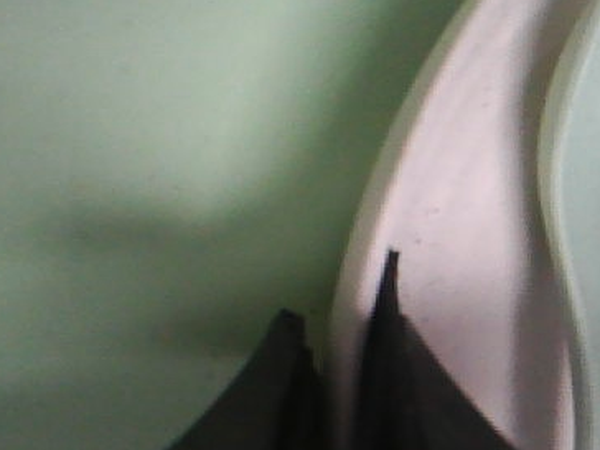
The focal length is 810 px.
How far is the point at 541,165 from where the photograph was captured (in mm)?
155

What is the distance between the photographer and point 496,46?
145 mm

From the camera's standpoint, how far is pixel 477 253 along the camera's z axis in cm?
15.1

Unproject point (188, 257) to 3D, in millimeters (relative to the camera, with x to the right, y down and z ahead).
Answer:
(-18, 5, 132)

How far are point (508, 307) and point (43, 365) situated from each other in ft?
0.281

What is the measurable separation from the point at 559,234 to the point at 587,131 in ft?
0.069

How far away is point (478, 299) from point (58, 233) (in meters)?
0.077

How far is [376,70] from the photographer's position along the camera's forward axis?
0.485 ft

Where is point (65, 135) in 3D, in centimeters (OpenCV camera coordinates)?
(-3.5, -1.3, 12.2)

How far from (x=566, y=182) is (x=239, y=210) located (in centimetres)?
6.5

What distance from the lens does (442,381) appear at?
0.326 ft

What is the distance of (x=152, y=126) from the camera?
128mm

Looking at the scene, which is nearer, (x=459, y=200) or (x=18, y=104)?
(x=18, y=104)

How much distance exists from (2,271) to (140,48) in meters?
0.039

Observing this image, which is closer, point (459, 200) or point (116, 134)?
point (116, 134)

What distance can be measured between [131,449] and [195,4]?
0.071m

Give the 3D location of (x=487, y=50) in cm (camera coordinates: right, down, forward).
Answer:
(3.4, -3.2, 14.3)

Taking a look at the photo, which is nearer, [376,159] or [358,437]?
[358,437]

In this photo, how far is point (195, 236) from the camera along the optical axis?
0.434 ft

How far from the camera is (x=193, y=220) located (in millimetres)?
132

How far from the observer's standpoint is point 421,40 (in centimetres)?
15.2
